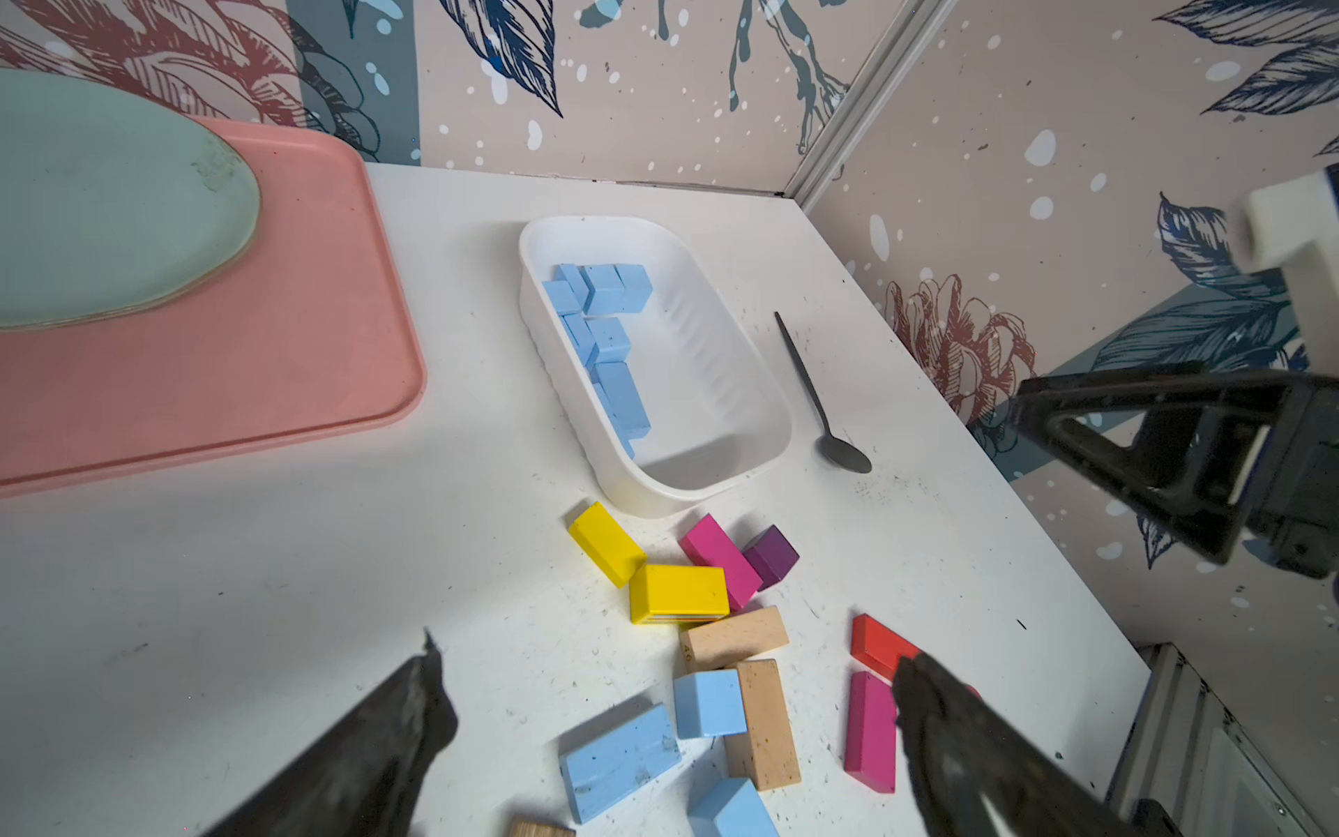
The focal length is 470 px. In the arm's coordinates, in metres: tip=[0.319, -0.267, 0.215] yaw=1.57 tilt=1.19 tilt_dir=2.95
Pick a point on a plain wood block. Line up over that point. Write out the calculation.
Plain wood block: pixel (760, 754)
Spot straight below the gripper: (500, 758)
Gap right in the picture ≈ 0.136 m
Gap up in the picture ≈ 0.003 m
Picture right, in the arm's axes = (cos(yaw), sin(yaw)) = (cos(1.57), sin(1.57)) = (0.001, 1.000)
Picture up, in the arm's axes = (-sin(yaw), cos(yaw)) = (-1.000, 0.001)
Move = gap right * picture right + gap up * picture up = 0.136 * (0.001, 1.000) + 0.003 * (-1.000, 0.001) = (-0.003, 0.136) m
New position = tip + move = (0.319, -0.267) + (-0.003, 0.136) = (0.316, -0.131) m
Distance to move = sqrt((-0.003)^2 + 0.136^2) = 0.136 m
Lined up before the move (within 0.02 m)? 0.136 >= 0.02, so no
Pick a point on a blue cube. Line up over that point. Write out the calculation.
Blue cube: pixel (708, 699)
Spot straight below the gripper: (500, 758)
Gap right in the picture ≈ 0.104 m
Gap up in the picture ≈ 0.026 m
Picture right, in the arm's axes = (cos(yaw), sin(yaw)) = (cos(1.57), sin(1.57)) = (0.001, 1.000)
Picture up, in the arm's axes = (-sin(yaw), cos(yaw)) = (-1.000, 0.001)
Move = gap right * picture right + gap up * picture up = 0.104 * (0.001, 1.000) + 0.026 * (-1.000, 0.001) = (-0.026, 0.104) m
New position = tip + move = (0.319, -0.267) + (-0.026, 0.104) = (0.293, -0.163) m
Distance to move = sqrt((-0.026)^2 + 0.104^2) = 0.107 m
Lined up before the move (within 0.02 m)? 0.107 >= 0.02, so no
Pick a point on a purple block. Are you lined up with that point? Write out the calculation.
Purple block: pixel (769, 553)
Spot straight below the gripper: (500, 758)
Gap right in the picture ≈ 0.159 m
Gap up in the picture ≈ 0.115 m
Picture right, in the arm's axes = (cos(yaw), sin(yaw)) = (cos(1.57), sin(1.57)) = (0.001, 1.000)
Picture up, in the arm's axes = (-sin(yaw), cos(yaw)) = (-1.000, 0.001)
Move = gap right * picture right + gap up * picture up = 0.159 * (0.001, 1.000) + 0.115 * (-1.000, 0.001) = (-0.115, 0.159) m
New position = tip + move = (0.319, -0.267) + (-0.115, 0.159) = (0.204, -0.108) m
Distance to move = sqrt((-0.115)^2 + 0.159^2) = 0.196 m
Lined up (within 0.02 m)? 0.196 >= 0.02, so no
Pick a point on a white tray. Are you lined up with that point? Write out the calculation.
White tray: pixel (708, 388)
Spot straight below the gripper: (500, 758)
Gap right in the picture ≈ 0.130 m
Gap up in the picture ≈ 0.266 m
Picture right, in the arm's axes = (cos(yaw), sin(yaw)) = (cos(1.57), sin(1.57)) = (0.001, 1.000)
Picture up, in the arm's axes = (-sin(yaw), cos(yaw)) = (-1.000, 0.001)
Move = gap right * picture right + gap up * picture up = 0.130 * (0.001, 1.000) + 0.266 * (-1.000, 0.001) = (-0.266, 0.130) m
New position = tip + move = (0.319, -0.267) + (-0.266, 0.130) = (0.053, -0.137) m
Distance to move = sqrt((-0.266)^2 + 0.130^2) = 0.296 m
Lined up (within 0.02 m)? 0.296 >= 0.02, so no
